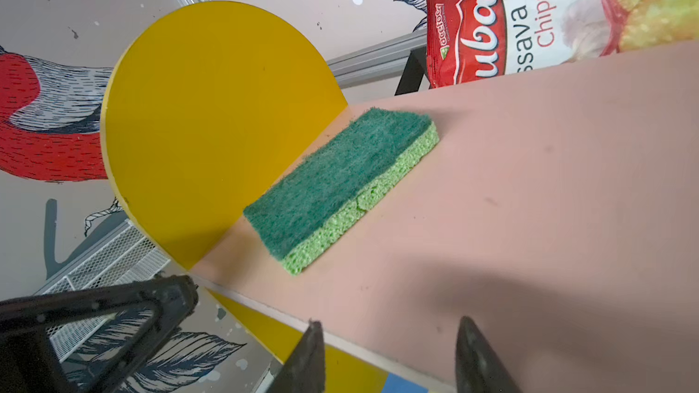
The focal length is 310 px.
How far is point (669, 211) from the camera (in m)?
0.107
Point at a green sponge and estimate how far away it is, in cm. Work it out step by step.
Pixel: (314, 204)
Edges: (266, 245), (422, 115)
Size in the image = √((422 - 266)² + (245 - 115)²) = 203 px
Physical size ≈ 11.4 cm
Depth = focal length · physical size / size in the image = 310 · 11.4 / 203 = 17.4 cm
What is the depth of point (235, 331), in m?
0.638
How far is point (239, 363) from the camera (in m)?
0.641
